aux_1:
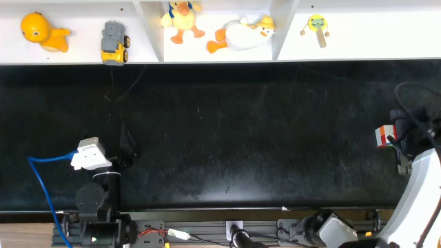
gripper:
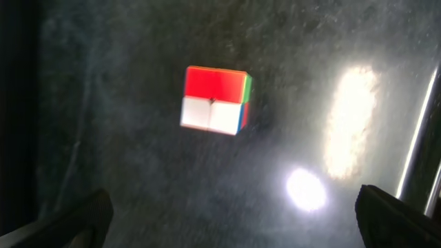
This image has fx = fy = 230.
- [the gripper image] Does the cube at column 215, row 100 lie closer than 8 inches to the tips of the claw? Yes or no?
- yes
